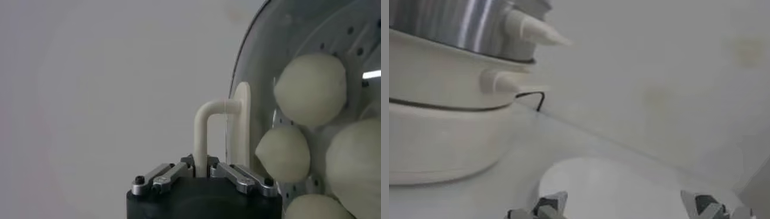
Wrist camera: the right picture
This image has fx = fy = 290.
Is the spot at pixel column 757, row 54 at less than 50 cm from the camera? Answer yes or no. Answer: no
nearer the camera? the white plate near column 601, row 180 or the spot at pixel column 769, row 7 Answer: white plate near column 601, row 180
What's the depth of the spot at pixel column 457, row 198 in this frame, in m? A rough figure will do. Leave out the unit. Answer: 0.31
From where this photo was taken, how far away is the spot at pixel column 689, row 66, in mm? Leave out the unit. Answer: 671
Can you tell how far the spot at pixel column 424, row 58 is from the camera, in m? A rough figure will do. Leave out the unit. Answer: 0.25
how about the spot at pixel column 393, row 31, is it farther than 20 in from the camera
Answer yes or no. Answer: no
